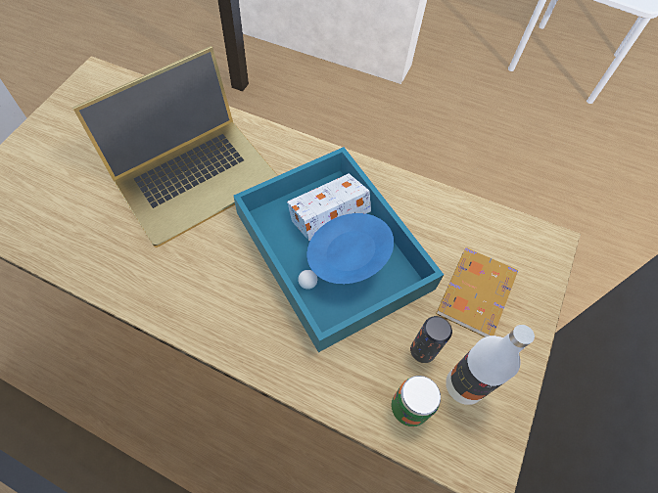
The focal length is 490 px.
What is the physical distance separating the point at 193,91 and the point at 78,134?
0.370 meters

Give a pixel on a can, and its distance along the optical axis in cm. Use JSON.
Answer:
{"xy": [431, 338], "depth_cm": 91.9}

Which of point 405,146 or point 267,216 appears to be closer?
point 267,216

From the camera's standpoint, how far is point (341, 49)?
2.345 metres

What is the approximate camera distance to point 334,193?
44.99 inches

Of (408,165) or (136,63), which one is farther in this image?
(136,63)

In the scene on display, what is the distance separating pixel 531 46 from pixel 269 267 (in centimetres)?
210.3

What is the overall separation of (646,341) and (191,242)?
0.995 meters

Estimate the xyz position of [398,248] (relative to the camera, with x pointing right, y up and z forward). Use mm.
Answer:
(158, -6, 1160)

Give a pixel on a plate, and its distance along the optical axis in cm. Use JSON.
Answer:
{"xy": [350, 248], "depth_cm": 107.3}

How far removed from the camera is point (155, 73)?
3.646ft

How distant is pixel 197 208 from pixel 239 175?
0.140 metres

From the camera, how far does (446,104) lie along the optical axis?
232.0 cm

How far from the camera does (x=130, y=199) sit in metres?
1.184

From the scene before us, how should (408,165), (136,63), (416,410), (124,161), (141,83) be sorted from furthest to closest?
1. (136,63)
2. (408,165)
3. (124,161)
4. (141,83)
5. (416,410)

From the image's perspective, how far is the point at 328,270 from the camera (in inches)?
41.13

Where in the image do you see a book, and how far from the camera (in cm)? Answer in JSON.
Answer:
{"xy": [477, 292], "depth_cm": 109.6}

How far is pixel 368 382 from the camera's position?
1.005 m

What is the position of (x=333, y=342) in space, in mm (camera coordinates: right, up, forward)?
(8, -201, 1029)

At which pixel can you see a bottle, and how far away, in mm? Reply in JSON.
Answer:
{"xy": [488, 366], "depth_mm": 828}

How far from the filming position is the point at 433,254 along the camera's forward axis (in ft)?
3.808
